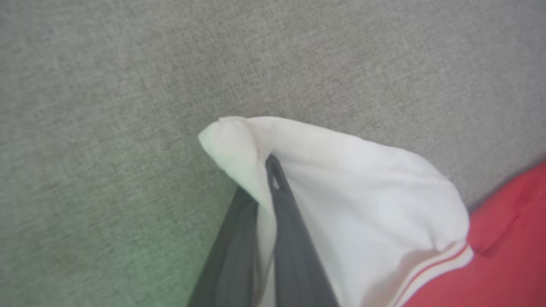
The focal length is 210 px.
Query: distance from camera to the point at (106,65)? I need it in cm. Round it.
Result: 8cm
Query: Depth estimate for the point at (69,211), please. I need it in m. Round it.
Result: 0.08m
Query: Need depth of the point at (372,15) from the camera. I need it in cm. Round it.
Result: 9cm
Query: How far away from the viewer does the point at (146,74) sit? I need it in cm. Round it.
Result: 8cm
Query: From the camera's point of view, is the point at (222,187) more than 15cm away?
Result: nope
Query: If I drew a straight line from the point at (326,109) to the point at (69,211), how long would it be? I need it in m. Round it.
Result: 0.11m
